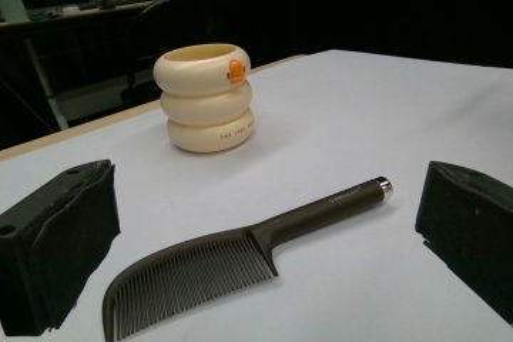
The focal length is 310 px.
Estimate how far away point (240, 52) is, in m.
0.318
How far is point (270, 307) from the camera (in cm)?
18.1
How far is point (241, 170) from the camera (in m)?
0.309
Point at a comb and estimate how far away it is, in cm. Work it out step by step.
Pixel: (208, 267)
Edge pixels: (103, 310), (390, 192)
Size in pixels = √((390 − 103)² + (310 − 192)²) = 310 px
True size ≈ 21.4 cm
Depth = focal length × true size / size in pixels = 310 × 21.4 / 310 = 21.4 cm
